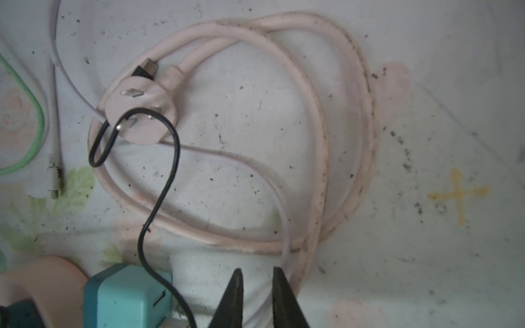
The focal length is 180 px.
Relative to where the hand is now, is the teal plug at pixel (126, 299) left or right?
Left.
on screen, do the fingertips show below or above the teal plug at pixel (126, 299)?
Above.
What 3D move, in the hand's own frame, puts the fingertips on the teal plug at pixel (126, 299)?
7.8 cm to the left, 2.6 cm down, 0.6 cm forward.
